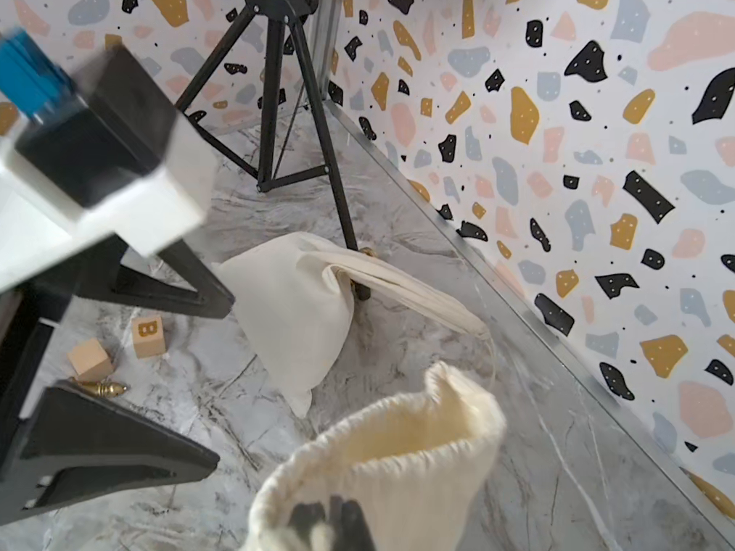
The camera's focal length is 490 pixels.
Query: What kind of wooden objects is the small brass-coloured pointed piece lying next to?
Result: Blocks
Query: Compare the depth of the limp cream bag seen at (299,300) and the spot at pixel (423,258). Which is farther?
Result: The spot at pixel (423,258).
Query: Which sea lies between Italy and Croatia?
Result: The Adriatic Sea lies between Italy and Croatia.
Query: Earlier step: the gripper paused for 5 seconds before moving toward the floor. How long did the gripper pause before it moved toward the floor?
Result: 5 seconds
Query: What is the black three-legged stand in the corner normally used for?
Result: Holding a camera or light steady
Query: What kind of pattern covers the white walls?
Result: The walls have a terrazzo-like pattern of irregular black, mustard, pink and grey-blue shapes.
